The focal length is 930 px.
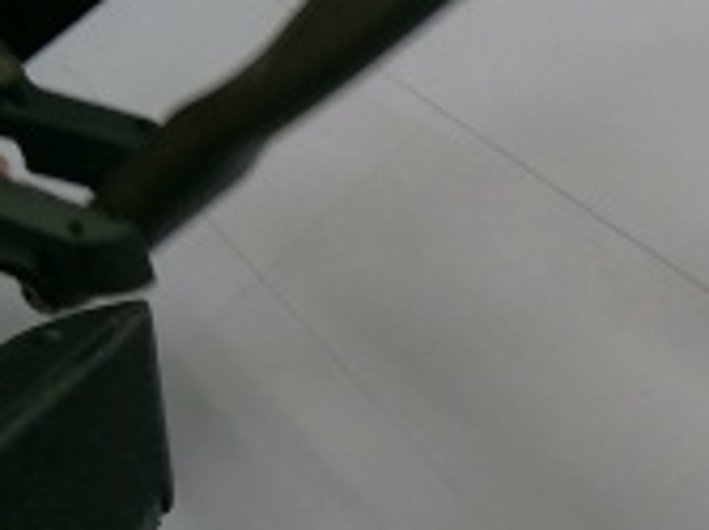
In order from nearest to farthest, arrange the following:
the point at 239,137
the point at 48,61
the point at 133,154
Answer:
1. the point at 239,137
2. the point at 133,154
3. the point at 48,61

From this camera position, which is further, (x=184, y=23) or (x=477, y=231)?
(x=184, y=23)

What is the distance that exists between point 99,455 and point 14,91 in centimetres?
15.9

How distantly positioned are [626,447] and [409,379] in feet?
0.250

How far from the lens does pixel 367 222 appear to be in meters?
0.341

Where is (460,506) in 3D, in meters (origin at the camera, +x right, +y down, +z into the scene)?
(0.030, 0.069, 0.259)

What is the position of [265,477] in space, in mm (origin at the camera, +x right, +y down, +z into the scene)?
(-27, 67, 301)

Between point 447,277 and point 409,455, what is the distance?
0.063 m

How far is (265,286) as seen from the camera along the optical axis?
13.76 inches

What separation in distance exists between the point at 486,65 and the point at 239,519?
18.9 cm

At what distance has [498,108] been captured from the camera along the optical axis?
341mm

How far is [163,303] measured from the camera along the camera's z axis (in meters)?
0.371

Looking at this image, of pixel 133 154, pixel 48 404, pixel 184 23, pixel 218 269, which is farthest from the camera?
pixel 184 23

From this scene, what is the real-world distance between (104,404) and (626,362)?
0.661 ft

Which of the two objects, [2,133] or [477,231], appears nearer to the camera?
[2,133]

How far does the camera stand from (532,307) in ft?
0.932

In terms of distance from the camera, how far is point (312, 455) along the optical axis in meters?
0.296

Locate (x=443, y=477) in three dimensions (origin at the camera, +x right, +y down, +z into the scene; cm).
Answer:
(2.6, 6.2, 26.8)

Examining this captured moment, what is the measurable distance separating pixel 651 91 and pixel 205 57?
227 mm

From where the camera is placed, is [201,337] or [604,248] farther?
[201,337]

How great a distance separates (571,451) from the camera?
25.1 centimetres

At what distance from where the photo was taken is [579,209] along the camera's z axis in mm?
296

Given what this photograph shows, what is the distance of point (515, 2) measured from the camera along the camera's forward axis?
369 millimetres
